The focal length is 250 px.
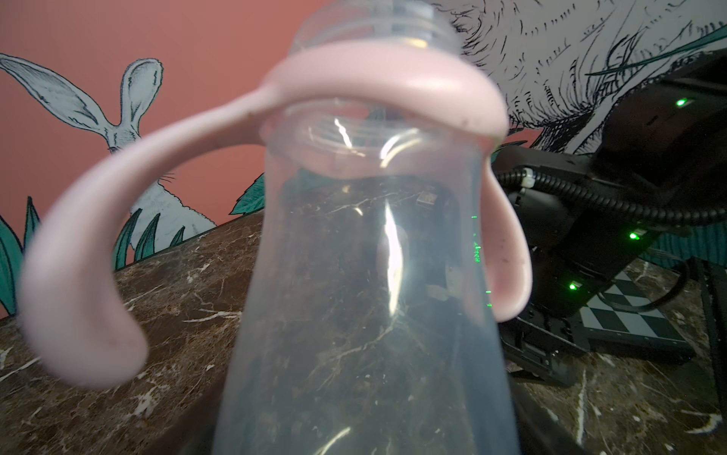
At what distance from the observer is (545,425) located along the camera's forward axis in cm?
6.0

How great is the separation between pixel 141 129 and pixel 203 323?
31.0 centimetres

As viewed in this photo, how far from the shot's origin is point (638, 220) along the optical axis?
0.16 meters

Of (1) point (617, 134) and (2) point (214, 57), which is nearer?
(1) point (617, 134)

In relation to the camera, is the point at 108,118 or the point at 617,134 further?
the point at 108,118

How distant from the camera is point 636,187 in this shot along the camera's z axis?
0.17 metres

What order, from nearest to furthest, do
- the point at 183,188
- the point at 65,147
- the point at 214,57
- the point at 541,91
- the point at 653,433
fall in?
1. the point at 653,433
2. the point at 65,147
3. the point at 214,57
4. the point at 183,188
5. the point at 541,91

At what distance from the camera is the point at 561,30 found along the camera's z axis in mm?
504

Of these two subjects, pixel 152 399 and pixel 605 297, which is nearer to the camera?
pixel 152 399

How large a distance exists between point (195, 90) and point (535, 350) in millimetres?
594

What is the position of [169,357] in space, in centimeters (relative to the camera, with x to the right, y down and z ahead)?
(-23.3, 15.9, 31.5)

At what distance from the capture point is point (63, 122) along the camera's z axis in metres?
0.35

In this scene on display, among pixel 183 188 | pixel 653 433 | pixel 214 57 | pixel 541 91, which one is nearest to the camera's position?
pixel 653 433

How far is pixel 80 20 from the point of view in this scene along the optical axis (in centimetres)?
33.2

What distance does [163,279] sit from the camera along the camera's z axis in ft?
1.34

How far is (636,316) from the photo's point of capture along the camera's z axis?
1.152 ft

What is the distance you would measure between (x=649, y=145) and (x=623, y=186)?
2.5 cm

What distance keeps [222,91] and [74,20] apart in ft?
0.62

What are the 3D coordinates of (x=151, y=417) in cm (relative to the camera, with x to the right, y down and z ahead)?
(-21.5, 19.4, 26.7)

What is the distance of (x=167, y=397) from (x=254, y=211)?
37.9 cm

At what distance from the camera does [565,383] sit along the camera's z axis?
0.23m

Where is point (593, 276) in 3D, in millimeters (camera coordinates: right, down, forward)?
(183, 41, 197)

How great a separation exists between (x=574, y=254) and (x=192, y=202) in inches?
23.08
